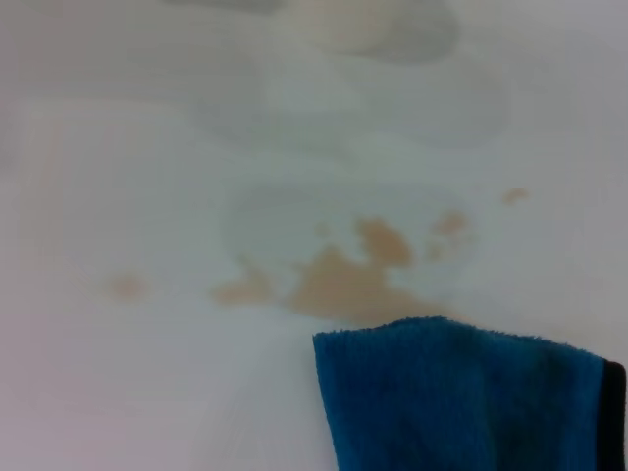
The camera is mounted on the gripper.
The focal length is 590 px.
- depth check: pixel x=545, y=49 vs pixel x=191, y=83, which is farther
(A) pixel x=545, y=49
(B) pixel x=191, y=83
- (A) pixel x=545, y=49
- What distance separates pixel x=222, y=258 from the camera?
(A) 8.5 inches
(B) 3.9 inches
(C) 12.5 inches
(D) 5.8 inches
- (A) 8.5 inches
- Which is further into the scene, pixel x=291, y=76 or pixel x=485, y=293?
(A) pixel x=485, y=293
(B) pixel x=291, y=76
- (B) pixel x=291, y=76
